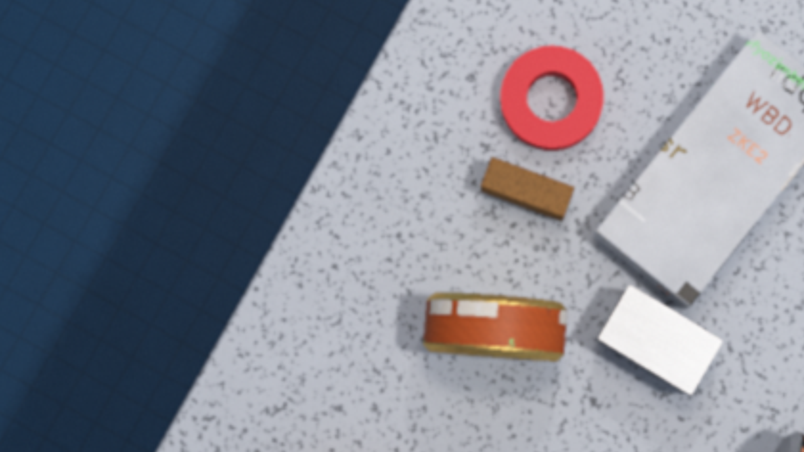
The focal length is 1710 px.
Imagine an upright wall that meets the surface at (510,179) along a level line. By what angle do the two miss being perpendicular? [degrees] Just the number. 0
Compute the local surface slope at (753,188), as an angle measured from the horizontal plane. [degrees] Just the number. 0
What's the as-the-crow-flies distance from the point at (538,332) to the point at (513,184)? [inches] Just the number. 4.0
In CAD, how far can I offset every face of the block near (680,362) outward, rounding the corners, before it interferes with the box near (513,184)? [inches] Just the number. 2.3
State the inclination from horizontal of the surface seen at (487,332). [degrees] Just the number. 5
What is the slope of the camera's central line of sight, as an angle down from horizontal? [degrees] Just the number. 83
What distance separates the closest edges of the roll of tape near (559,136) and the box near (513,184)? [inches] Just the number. 0.7
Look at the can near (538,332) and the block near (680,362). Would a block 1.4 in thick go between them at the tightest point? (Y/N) N
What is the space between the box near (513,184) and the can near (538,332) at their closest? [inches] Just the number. 2.1
